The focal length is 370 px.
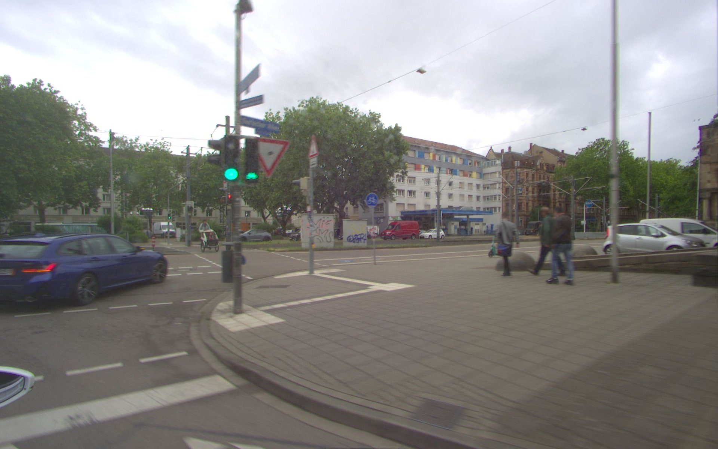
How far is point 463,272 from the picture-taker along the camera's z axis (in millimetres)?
11781

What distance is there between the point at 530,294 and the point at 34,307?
9952 millimetres

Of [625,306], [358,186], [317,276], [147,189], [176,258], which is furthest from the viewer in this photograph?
[147,189]

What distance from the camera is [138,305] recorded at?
7728 millimetres

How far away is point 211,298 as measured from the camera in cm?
867

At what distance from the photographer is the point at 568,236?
828 cm

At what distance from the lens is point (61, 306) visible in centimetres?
744

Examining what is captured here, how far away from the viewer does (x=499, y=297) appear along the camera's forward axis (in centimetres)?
730

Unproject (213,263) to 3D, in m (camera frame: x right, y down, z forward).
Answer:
(-6.26, 1.31, 15.73)

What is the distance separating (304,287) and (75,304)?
4877mm

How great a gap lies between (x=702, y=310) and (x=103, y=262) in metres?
11.5

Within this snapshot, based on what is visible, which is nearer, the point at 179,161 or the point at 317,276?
the point at 317,276

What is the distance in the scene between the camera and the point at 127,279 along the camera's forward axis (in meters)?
9.11

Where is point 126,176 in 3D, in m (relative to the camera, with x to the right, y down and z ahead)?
(-44.84, -10.17, 70.61)

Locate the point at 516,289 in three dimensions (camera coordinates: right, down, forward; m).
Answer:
(3.46, 1.22, 8.07)

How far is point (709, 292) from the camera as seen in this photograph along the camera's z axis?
7.11 metres

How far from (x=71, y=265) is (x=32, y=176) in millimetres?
41847

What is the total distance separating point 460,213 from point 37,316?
230 ft

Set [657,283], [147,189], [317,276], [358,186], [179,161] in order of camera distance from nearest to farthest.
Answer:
1. [657,283]
2. [317,276]
3. [358,186]
4. [147,189]
5. [179,161]

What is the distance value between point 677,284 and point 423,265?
8138 mm

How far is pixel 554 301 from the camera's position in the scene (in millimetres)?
6746

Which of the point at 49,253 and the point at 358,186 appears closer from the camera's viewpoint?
the point at 49,253

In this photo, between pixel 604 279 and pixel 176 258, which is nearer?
pixel 604 279
